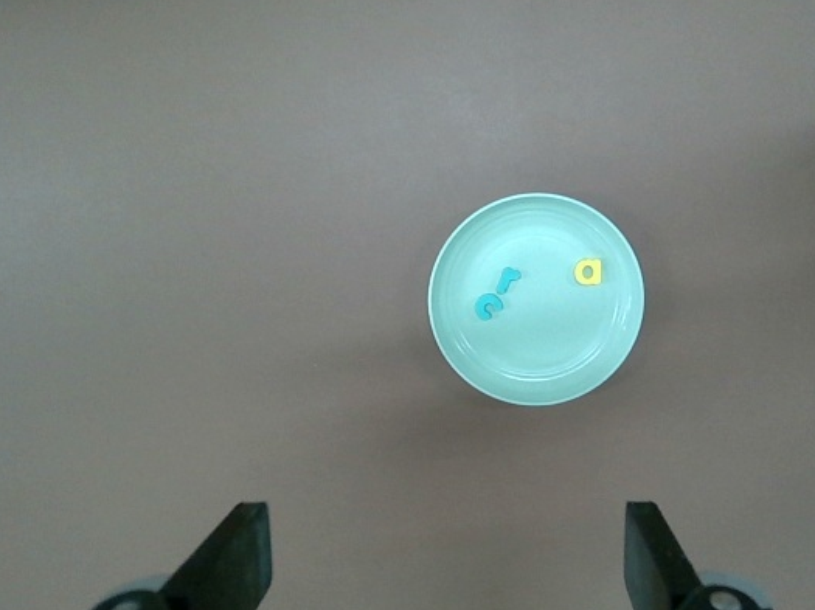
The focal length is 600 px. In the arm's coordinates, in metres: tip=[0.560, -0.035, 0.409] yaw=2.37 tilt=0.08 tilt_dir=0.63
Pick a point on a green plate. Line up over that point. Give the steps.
Green plate: at (533, 323)
Going straight down, the gripper lands at: (483, 280)
Offset right in the picture ≈ 0.047 m
Offset up in the picture ≈ -0.042 m
Picture right, in the arm's axes = (cos(yaw), sin(yaw)) = (cos(2.37), sin(2.37)) = (-0.717, 0.697)
Picture up, in the arm's axes = (-sin(yaw), cos(yaw)) = (-0.697, -0.717)
Move = offset right × picture right + offset up × picture up = 0.047 × (-0.717, 0.697) + (-0.042) × (-0.697, -0.717) = (-0.004, 0.063) m
New position = tip + move = (0.560, -0.035) + (-0.004, 0.063) = (0.556, 0.028) m
Length of the move = √((-0.004)² + 0.063²) = 0.063 m
Lined up before the move (within 0.02 m)? 0.063 ≥ 0.02, so no
